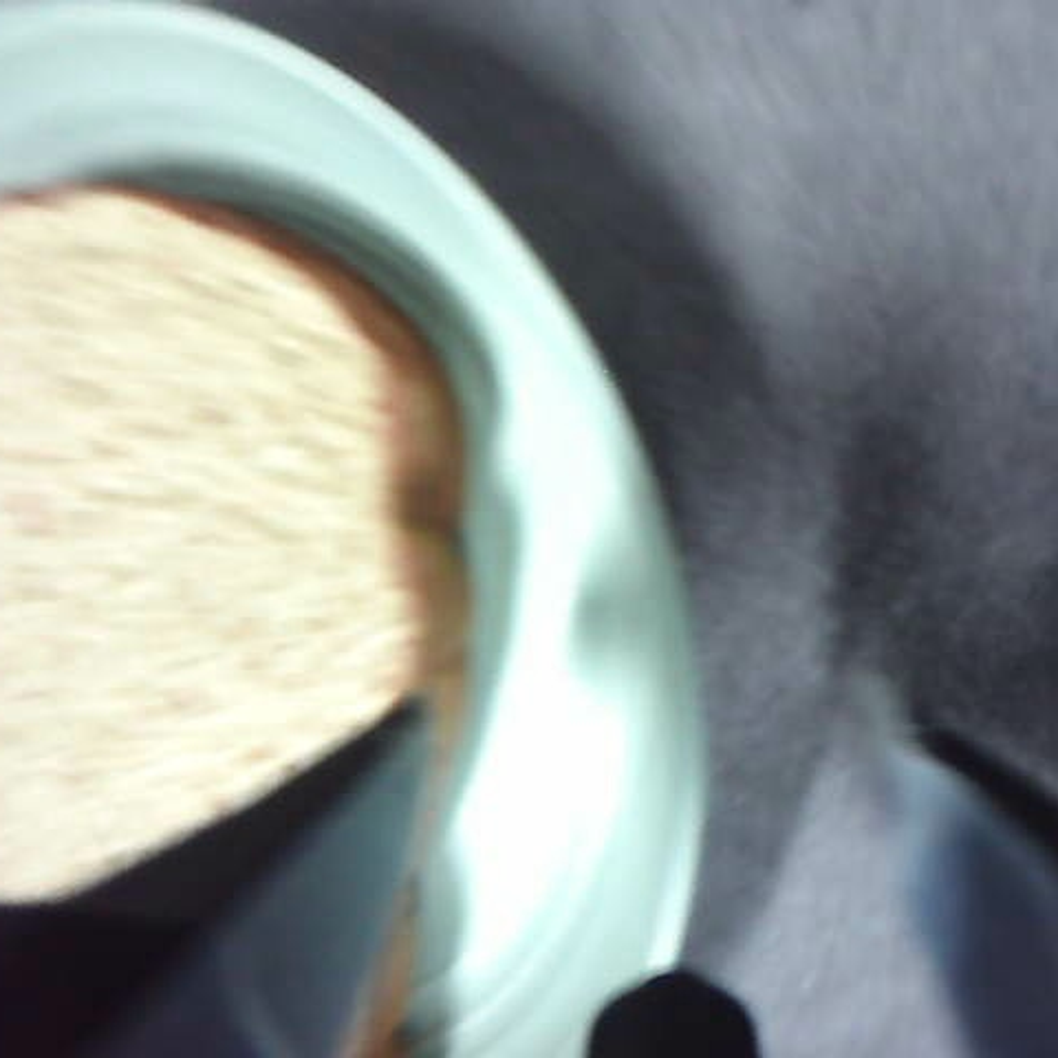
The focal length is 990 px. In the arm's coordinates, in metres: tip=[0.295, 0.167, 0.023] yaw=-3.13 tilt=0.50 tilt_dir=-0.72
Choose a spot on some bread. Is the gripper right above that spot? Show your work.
Bread: pixel (157, 510)
Spot straight below the gripper: (677, 705)
Offset right in the image ≈ -0.081 m
Offset up in the image ≈ 0.026 m
Image right, in the arm's axes = (cos(yaw), sin(yaw)) = (cos(-3.13), sin(-3.13)) = (-1.000, -0.012)
Image up, in the arm's axes = (-sin(yaw), cos(yaw)) = (0.012, -1.000)
Move = offset right × image right + offset up × image up = -0.081 × (-1.000, -0.012) + 0.026 × (0.012, -1.000) = (0.081, -0.025) m
Target = tip + move = (0.295, 0.167) + (0.081, -0.025) = (0.376, 0.142) m
Length of the move = √(0.081² + (-0.025)²) = 0.085 m
Lined up (within 0.02 m)? 0.085 ≥ 0.02, so no
